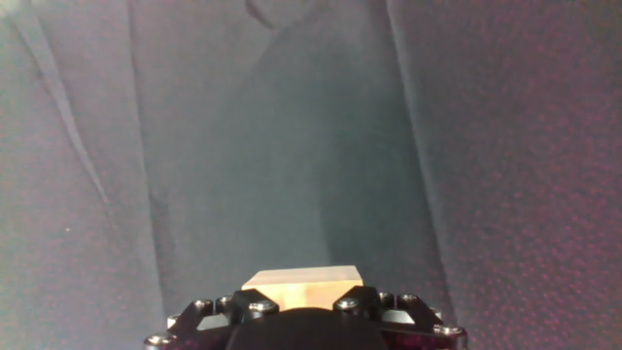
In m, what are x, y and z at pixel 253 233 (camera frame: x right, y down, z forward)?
(-0.047, 0.048, 0.336)

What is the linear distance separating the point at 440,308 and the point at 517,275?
0.062 metres

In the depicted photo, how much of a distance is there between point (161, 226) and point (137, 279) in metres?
0.044

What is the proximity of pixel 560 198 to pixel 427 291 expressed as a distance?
0.396 ft

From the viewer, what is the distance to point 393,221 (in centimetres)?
33.3

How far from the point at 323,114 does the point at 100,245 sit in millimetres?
199

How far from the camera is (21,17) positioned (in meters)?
0.357

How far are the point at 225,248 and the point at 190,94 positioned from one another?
0.405 ft

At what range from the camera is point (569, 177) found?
0.330 m

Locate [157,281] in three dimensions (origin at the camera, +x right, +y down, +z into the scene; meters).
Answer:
(-0.119, 0.084, 0.336)

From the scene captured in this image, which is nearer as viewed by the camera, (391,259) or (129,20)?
(391,259)

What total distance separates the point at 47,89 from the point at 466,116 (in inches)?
12.98

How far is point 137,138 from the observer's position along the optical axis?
345 millimetres

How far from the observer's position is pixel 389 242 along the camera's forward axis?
0.332 meters

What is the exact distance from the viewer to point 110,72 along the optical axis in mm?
350

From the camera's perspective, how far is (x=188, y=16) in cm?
35.2

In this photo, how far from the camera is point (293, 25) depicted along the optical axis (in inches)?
13.71

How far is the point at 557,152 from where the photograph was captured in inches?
13.05

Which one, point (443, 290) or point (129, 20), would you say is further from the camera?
point (129, 20)

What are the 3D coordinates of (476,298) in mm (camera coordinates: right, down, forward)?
(120, 95, 326)

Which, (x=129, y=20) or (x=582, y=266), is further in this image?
(x=129, y=20)
